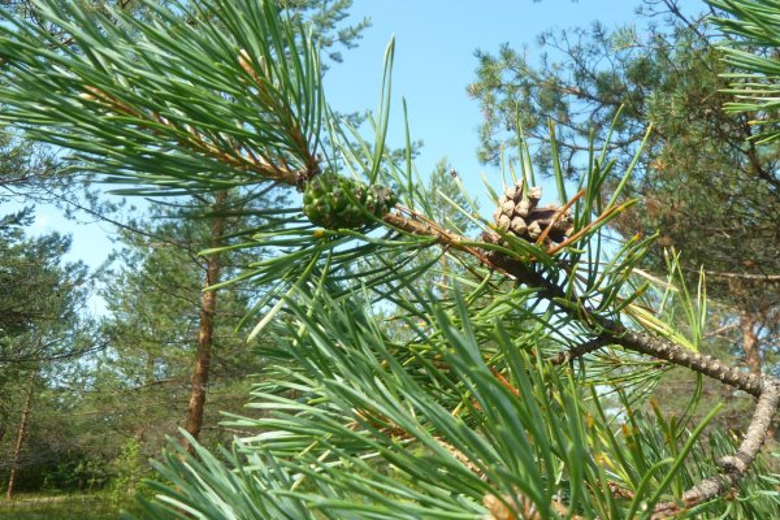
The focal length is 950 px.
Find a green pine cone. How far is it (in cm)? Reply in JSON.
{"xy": [345, 202], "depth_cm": 39.4}
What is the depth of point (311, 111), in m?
0.416
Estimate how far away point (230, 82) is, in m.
0.390
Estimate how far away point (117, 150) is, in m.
0.375
